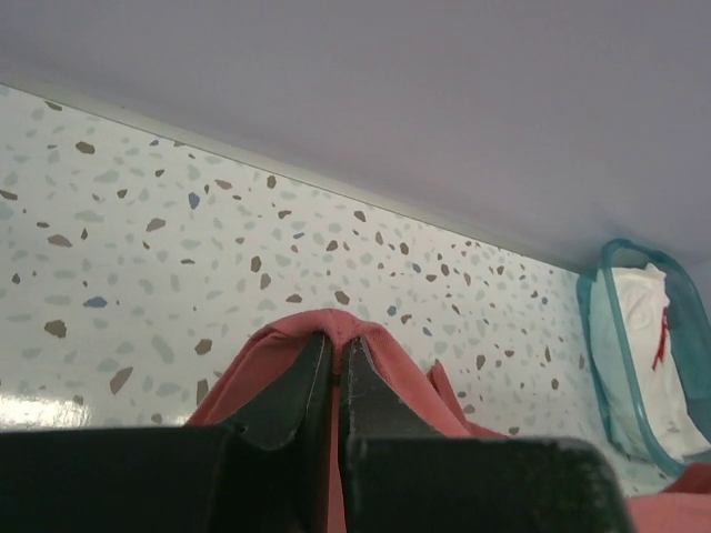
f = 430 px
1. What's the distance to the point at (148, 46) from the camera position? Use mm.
440 millimetres
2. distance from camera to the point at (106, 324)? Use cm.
41.3 centimetres
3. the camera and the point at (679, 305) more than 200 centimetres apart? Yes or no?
No
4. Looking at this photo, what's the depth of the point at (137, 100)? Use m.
0.505 metres
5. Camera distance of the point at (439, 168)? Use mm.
592 millimetres
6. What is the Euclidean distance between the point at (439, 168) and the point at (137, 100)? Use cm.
38.5 centimetres
